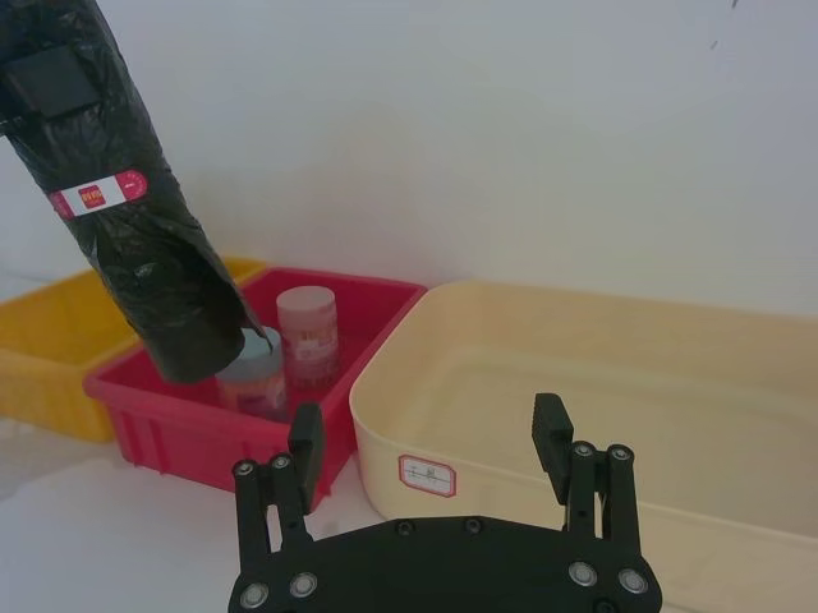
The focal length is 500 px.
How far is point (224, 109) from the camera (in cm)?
49.7
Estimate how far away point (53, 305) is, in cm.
48.5
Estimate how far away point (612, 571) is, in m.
0.102
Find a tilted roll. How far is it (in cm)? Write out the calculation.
Location: (129, 216)
Edge pixels: (64, 222), (169, 166)
Size in the image = sqrt((169 - 64)**2 + (222 - 166)**2) = 119 px
Actual size ~ 4.4 cm
Distance = focal length * actual size / size in the image = 500 * 4.4 / 119 = 18.5 cm
